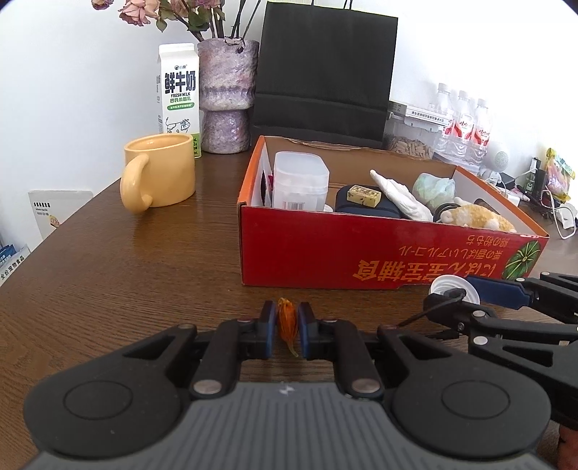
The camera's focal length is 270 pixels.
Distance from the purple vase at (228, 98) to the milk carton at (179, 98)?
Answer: 3.6 inches
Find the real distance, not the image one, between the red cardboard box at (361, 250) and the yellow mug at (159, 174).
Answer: 9.6 inches
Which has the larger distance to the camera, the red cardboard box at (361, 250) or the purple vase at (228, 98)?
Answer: the purple vase
